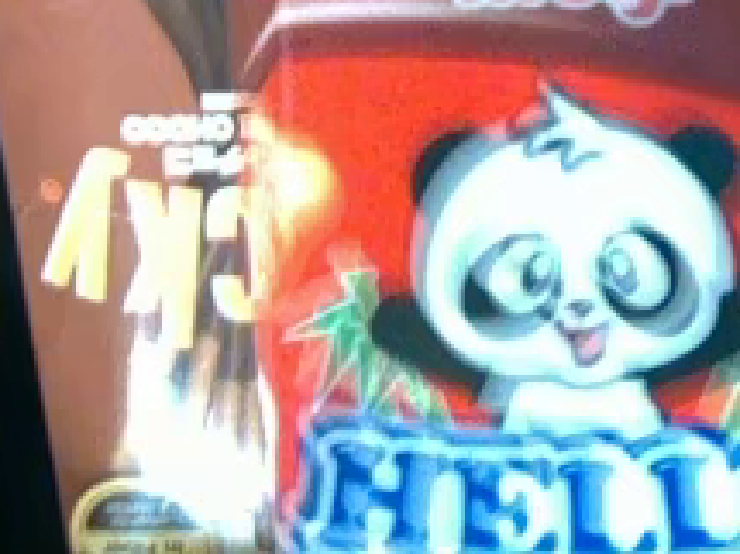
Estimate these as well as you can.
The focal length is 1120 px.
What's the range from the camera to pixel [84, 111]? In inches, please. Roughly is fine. 7
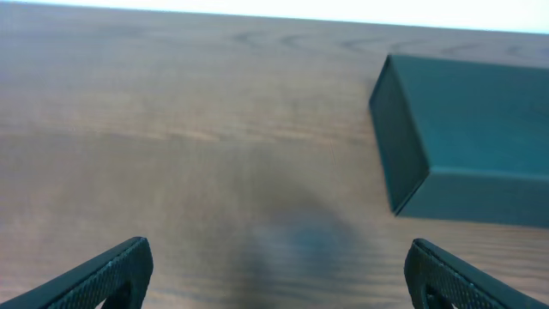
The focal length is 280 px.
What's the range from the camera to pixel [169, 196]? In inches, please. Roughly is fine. 11
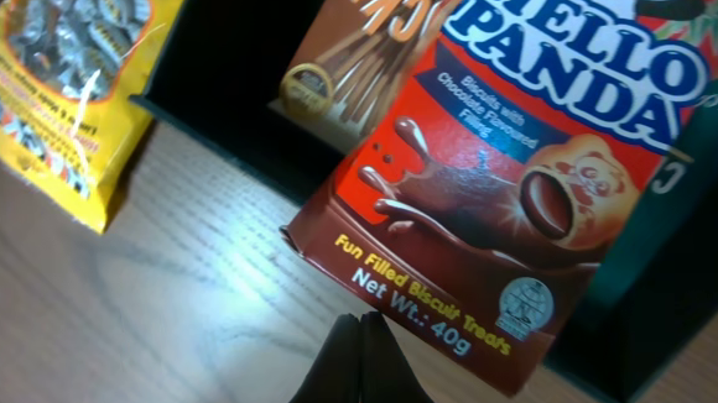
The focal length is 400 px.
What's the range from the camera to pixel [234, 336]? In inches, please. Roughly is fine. 9
